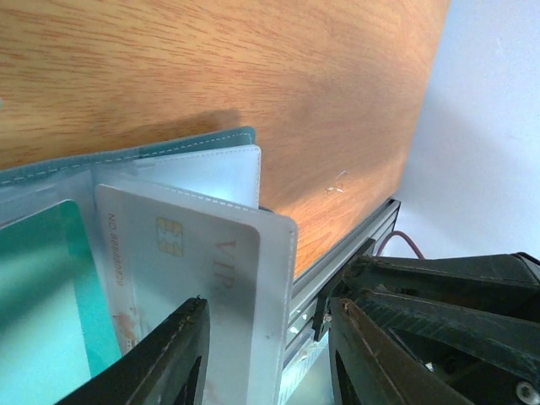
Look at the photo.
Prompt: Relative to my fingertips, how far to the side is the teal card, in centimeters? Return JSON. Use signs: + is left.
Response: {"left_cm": 6.1}

